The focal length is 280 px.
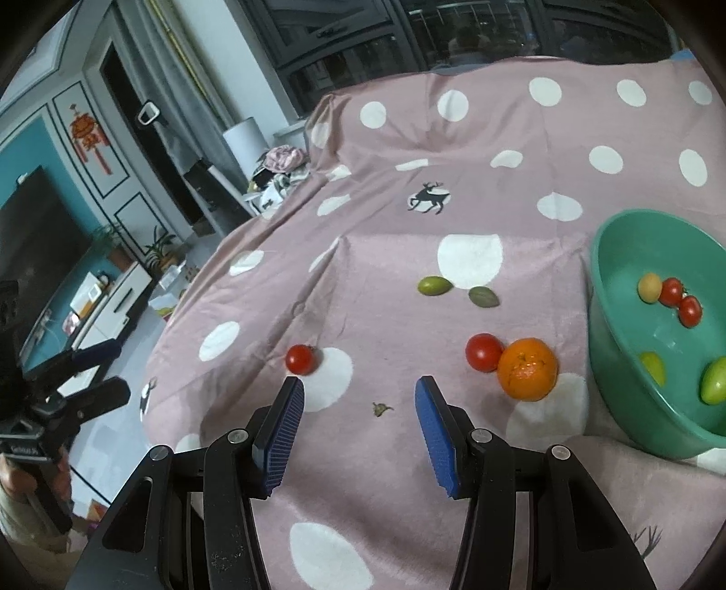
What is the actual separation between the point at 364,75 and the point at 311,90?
30.1 centimetres

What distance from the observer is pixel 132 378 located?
123.9cm

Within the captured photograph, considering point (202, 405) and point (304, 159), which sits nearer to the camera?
point (202, 405)

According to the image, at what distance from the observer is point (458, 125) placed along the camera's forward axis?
45.9 cm

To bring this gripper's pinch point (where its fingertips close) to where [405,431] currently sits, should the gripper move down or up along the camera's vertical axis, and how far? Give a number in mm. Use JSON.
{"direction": "down", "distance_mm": 53}

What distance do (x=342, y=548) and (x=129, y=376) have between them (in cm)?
183.7

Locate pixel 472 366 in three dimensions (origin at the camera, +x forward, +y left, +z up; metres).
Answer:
(0.198, -0.085, -0.042)

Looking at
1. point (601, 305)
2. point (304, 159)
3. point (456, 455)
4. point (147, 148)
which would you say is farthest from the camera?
point (147, 148)

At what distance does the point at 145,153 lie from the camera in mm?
1571

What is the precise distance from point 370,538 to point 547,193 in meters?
0.445

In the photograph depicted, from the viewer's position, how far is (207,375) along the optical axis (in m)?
0.278

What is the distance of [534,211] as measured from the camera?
11.84 inches

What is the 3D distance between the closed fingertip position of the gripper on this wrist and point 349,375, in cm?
11.8

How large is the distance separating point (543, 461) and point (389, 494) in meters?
0.129

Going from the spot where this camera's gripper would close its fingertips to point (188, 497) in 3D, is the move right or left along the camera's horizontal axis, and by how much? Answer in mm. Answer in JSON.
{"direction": "left", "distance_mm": 53}

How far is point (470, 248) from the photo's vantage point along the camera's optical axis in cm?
26.4

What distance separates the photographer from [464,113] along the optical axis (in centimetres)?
43.6

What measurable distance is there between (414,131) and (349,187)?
199 mm

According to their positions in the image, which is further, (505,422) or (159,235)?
(159,235)

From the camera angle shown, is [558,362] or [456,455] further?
[558,362]

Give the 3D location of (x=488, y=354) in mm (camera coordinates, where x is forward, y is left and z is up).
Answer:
(186, -93, -32)

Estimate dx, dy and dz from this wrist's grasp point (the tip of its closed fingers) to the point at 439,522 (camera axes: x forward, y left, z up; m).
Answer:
(0.000, -0.047, -0.092)

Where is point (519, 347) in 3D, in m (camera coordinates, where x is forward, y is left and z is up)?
(0.166, -0.107, -0.025)

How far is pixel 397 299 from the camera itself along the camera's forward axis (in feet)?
0.940

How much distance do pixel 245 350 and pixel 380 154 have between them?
1.764 feet

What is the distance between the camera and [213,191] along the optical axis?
1.207 meters

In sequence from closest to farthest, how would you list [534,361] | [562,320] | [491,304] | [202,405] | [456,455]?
[456,455] < [534,361] < [562,320] < [491,304] < [202,405]
